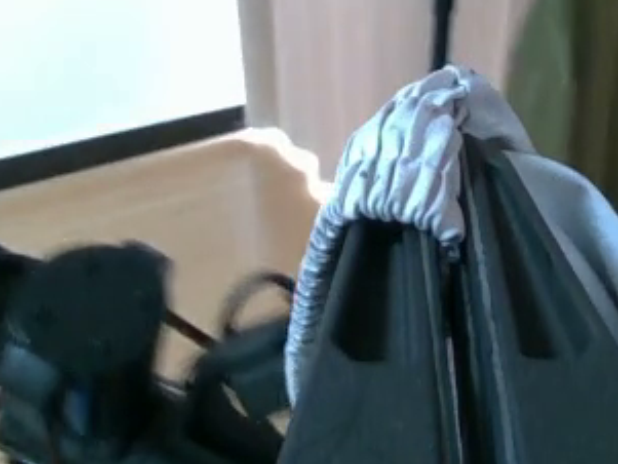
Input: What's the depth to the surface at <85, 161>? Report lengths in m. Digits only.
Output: 1.90
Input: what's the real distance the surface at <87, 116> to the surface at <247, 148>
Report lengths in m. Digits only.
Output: 0.45
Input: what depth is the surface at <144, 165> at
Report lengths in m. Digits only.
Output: 1.90
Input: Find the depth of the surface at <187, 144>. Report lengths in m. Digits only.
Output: 1.95
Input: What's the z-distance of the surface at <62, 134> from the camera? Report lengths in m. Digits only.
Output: 1.90
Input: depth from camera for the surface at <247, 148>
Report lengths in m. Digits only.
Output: 1.89
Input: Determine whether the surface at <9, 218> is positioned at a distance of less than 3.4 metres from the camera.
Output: Yes
